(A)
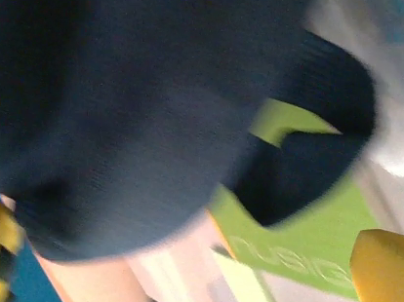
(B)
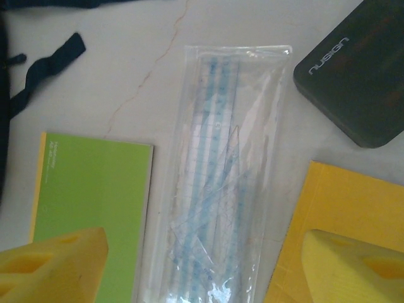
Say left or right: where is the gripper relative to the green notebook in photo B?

right

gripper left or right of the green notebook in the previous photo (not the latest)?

left

